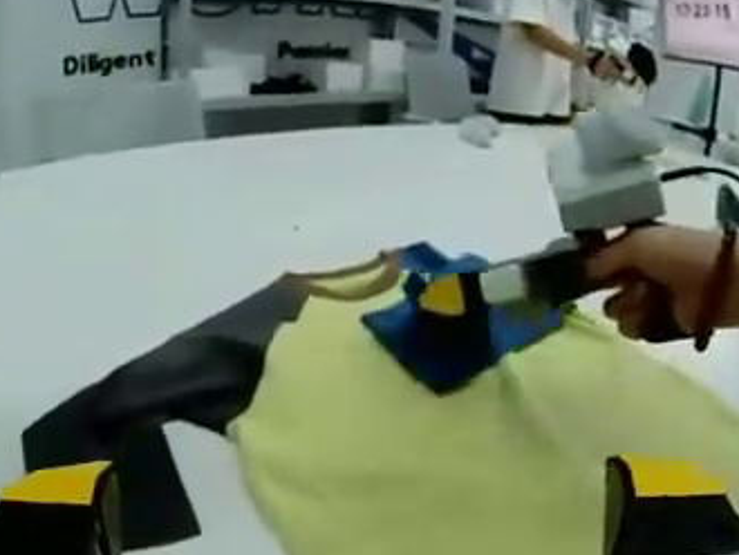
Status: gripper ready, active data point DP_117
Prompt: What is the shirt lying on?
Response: Table

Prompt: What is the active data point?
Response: DP_117

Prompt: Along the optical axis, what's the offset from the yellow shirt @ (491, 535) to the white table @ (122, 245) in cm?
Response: 29.2 centimetres

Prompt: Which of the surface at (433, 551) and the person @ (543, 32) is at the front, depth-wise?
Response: the surface at (433, 551)

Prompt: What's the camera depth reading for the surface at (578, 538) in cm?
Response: 22.8 centimetres

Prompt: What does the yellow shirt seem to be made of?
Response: Soft fabric

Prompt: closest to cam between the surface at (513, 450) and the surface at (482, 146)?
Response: the surface at (513, 450)

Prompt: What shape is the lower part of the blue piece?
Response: Triangular

